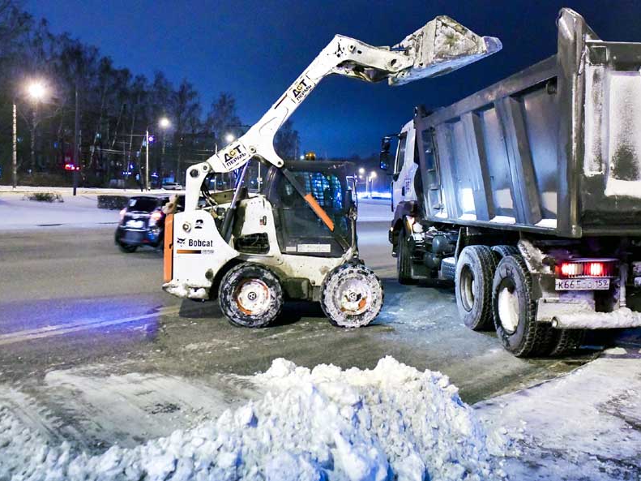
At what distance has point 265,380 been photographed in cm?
580

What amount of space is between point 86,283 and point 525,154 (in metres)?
7.89

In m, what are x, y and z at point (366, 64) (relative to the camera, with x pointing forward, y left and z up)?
(8.64, -0.61, 2.31)

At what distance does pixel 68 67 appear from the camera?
59.9 meters

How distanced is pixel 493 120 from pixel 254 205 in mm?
3171

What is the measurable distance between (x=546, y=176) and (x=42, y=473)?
17.0 ft

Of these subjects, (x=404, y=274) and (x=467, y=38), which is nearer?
(x=467, y=38)

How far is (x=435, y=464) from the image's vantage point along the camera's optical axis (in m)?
4.06

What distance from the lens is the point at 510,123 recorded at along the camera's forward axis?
7.24 meters

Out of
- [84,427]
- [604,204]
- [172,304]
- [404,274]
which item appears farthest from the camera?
[404,274]

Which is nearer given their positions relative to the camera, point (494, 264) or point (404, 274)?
point (494, 264)

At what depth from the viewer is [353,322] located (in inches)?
325

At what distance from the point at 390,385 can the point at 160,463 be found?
2054 mm

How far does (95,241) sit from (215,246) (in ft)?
40.2

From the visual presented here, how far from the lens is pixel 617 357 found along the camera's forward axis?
6936mm

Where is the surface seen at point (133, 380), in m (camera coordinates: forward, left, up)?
(5.88, 1.68, -1.26)

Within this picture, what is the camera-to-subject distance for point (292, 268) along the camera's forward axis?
8461 mm

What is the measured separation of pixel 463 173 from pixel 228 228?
3.38 meters

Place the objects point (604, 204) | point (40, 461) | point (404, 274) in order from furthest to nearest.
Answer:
1. point (404, 274)
2. point (604, 204)
3. point (40, 461)

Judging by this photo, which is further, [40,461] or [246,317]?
[246,317]

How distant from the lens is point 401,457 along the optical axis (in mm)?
4050

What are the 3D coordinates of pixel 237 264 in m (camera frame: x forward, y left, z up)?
(8.31, 1.05, -0.31)

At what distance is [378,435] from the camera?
4.32 meters
